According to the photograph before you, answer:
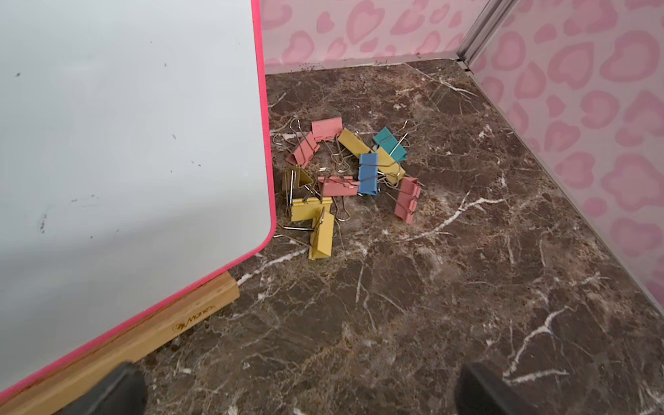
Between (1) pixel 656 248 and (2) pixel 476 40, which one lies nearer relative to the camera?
(1) pixel 656 248

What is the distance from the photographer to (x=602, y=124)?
604 mm

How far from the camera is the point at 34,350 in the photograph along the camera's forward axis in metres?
0.214

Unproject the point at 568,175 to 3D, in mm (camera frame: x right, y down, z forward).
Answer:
(434, -57, 664)

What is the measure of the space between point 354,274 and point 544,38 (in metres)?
0.564

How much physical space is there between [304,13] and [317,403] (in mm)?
493

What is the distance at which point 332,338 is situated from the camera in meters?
0.357

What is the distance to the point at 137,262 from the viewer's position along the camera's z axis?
23.6cm

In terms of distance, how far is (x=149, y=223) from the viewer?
0.747 ft

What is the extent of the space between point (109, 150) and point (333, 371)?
27.4 centimetres

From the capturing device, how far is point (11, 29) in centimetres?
13.6

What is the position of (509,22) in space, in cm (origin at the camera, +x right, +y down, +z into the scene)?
(34.5, -34.3, 68.0)

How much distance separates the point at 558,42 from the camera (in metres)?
0.624

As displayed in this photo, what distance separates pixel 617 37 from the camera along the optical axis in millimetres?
556

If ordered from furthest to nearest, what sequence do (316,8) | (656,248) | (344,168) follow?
(656,248), (316,8), (344,168)

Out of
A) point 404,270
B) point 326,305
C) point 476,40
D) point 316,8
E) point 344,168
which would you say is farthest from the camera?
point 476,40

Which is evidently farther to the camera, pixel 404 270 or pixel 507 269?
pixel 507 269

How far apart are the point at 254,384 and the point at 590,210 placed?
2.120 ft

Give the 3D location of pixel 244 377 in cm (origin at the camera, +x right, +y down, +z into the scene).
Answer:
(-8.3, 14.8, 31.4)

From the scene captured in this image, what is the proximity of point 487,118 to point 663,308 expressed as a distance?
1.284 feet

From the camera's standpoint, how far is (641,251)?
1.981ft

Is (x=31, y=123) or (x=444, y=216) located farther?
(x=444, y=216)

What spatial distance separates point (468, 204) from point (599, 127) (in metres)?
0.297
